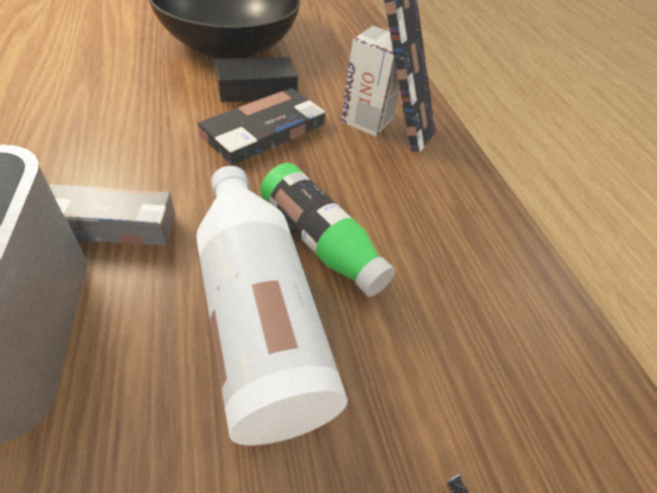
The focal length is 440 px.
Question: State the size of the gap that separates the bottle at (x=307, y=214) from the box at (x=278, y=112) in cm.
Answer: 6.8

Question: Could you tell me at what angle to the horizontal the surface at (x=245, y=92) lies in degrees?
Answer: 90

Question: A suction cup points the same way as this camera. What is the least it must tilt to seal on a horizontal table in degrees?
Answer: 41

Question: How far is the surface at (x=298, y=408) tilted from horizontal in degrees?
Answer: 90

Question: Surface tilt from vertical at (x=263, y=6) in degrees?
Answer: 39

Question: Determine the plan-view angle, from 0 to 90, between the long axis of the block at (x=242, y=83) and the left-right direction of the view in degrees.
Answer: 15

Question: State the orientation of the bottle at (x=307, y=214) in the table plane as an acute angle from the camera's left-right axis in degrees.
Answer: 51

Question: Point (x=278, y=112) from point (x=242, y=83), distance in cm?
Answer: 6.3

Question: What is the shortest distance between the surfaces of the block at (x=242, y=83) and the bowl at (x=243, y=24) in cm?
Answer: 1.6

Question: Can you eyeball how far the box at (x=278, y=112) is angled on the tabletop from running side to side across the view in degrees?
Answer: 42

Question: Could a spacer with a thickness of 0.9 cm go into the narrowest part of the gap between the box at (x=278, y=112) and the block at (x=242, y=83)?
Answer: No.

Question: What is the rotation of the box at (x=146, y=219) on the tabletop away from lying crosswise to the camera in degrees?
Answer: 1

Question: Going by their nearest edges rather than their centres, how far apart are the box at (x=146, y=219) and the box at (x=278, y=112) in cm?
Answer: 8.4

